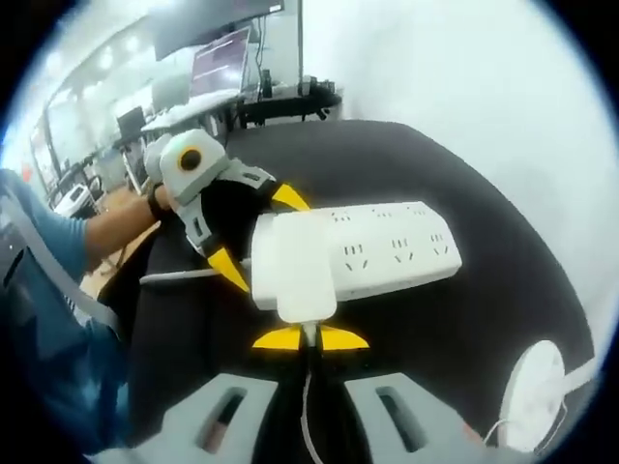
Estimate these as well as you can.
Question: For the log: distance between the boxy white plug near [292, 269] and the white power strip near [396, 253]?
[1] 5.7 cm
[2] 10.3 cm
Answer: 2

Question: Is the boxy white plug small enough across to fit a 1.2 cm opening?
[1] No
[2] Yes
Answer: 1

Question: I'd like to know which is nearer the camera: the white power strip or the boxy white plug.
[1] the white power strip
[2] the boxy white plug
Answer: 2

